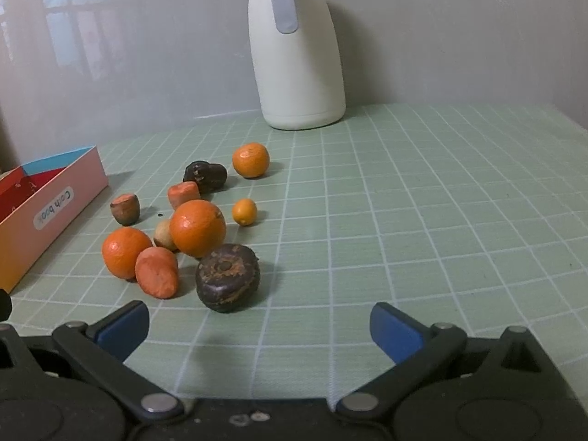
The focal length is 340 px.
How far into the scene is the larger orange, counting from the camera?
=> 9.0 in from the camera.
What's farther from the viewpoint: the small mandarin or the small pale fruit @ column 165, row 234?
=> The more distant is the small mandarin.
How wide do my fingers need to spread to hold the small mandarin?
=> 1.5 in or so.
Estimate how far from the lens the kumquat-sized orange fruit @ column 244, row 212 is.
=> That's 10.6 in.
